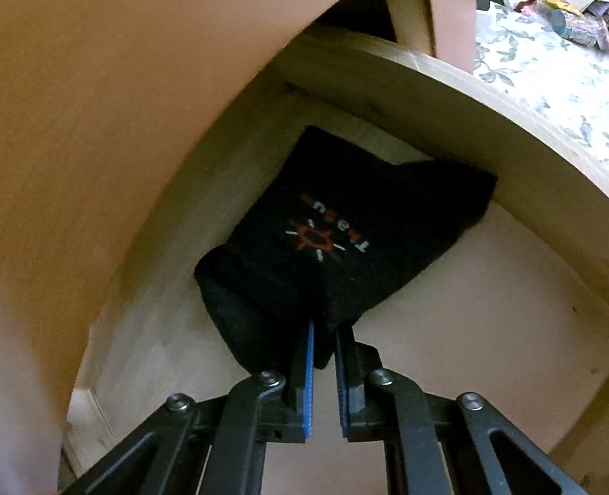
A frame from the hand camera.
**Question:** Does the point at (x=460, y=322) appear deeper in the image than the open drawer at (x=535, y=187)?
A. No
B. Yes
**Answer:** B

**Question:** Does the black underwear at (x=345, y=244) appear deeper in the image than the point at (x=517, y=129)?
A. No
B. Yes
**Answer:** B

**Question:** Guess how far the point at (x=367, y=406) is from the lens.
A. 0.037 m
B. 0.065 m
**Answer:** B

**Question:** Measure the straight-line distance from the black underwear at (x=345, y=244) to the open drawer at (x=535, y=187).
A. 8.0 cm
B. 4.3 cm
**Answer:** A

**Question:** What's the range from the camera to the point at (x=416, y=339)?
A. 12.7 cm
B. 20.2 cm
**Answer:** A

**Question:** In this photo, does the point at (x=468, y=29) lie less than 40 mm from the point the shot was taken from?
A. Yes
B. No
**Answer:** B

